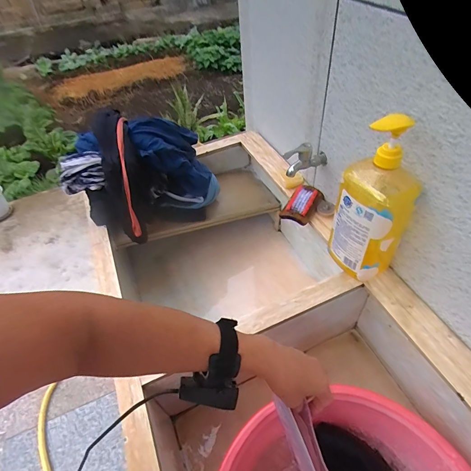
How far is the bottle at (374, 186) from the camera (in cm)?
50.9
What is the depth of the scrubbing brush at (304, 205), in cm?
72.2
